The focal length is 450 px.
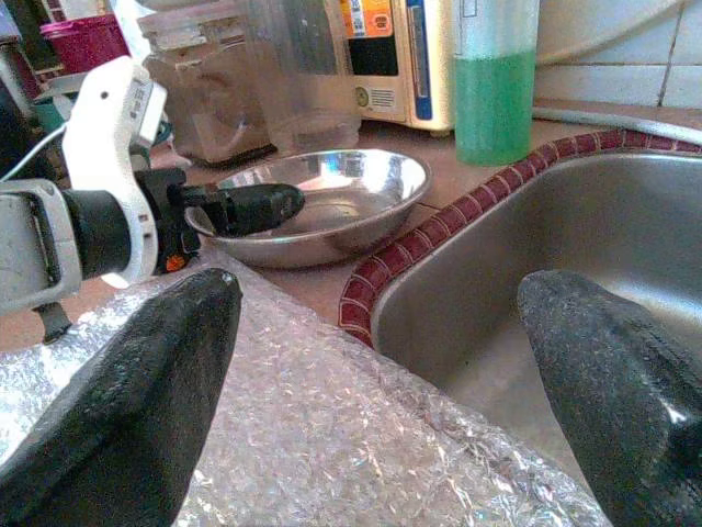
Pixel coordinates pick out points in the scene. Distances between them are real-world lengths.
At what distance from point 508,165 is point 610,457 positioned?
12.17 inches

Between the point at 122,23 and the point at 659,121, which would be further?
the point at 122,23

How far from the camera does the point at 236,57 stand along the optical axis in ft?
1.32

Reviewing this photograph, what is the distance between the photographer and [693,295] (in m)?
0.36

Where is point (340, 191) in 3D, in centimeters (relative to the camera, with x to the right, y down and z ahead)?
(-0.8, -5.4, 35.9)

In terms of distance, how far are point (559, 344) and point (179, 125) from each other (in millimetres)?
439

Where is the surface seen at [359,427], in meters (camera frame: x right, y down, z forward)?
(0.003, 0.056, 0.144)

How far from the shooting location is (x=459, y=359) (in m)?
0.34

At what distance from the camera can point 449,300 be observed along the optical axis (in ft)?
1.00

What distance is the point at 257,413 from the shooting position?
15.7 centimetres

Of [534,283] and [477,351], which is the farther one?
[477,351]

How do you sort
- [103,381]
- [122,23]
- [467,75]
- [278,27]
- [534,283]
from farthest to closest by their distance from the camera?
[122,23], [278,27], [467,75], [534,283], [103,381]

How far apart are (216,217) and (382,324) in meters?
0.12

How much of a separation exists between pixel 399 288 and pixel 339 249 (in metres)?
0.04

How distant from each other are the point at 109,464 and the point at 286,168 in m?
0.33

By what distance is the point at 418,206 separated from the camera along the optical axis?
12.28 inches

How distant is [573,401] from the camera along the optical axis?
0.08 metres

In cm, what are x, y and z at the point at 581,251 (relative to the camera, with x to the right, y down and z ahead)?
(20.7, -0.6, 39.1)

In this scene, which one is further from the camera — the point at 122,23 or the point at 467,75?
the point at 122,23

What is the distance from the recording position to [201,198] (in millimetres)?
255

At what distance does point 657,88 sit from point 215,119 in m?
0.41

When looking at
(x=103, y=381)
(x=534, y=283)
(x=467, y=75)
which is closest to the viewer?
(x=103, y=381)

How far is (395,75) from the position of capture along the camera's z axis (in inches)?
15.09
